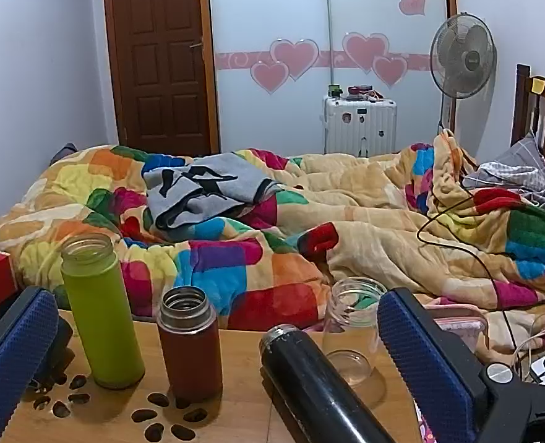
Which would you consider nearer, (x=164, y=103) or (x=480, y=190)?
(x=480, y=190)

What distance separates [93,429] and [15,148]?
6.252 ft

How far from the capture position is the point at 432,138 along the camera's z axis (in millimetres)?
2250

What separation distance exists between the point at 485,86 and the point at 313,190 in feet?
4.385

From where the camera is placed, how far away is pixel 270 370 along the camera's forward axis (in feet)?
1.299

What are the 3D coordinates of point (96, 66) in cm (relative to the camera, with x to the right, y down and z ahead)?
(-136.2, -121.0, 258.9)

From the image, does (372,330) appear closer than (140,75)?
Yes

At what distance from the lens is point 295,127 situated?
228.2 centimetres

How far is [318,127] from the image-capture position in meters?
2.275

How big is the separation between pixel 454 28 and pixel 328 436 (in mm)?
1828

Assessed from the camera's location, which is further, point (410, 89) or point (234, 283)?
point (410, 89)

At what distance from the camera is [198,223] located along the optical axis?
0.878m

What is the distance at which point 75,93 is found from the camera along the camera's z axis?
2302mm

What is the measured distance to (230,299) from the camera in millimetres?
674

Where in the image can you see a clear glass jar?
[354, 330]

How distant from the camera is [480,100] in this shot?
1.828 metres

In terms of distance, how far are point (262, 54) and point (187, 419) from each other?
211.1 centimetres

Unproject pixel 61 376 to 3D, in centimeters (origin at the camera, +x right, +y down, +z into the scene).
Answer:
(-25.0, 19.9, 39.2)
